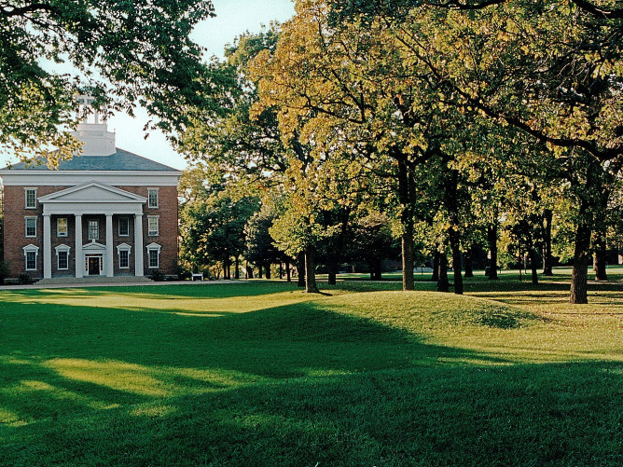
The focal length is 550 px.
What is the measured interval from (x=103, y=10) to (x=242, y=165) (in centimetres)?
1826

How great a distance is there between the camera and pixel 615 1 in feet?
45.3

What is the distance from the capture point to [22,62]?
557 inches

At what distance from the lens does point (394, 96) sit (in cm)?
2189

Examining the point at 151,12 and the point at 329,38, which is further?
the point at 329,38

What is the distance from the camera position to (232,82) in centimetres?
1553

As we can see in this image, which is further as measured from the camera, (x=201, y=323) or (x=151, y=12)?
(x=201, y=323)

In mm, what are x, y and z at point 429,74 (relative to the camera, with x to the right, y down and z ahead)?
(3586, -4846, 16747)

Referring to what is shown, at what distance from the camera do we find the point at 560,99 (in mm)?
17834

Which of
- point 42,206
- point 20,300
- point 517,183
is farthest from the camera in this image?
point 42,206

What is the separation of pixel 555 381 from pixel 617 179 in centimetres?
1713

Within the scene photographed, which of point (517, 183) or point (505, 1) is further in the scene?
point (517, 183)

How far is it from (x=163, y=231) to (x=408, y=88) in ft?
165

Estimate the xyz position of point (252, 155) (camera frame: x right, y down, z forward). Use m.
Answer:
(-3.34, -4.43, 31.21)

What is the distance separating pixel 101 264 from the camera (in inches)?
2484

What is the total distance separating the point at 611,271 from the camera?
203ft

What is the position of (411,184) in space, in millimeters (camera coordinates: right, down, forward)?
(4209, -2075, 23135)

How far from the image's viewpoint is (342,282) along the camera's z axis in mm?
46081

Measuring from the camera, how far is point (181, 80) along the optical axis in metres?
13.8

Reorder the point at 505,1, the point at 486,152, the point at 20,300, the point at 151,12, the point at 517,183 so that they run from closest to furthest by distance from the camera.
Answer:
the point at 505,1, the point at 151,12, the point at 486,152, the point at 517,183, the point at 20,300

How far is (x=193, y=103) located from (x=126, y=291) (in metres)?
32.9

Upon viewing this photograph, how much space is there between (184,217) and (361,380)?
67981 mm

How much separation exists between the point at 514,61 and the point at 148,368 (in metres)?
12.8
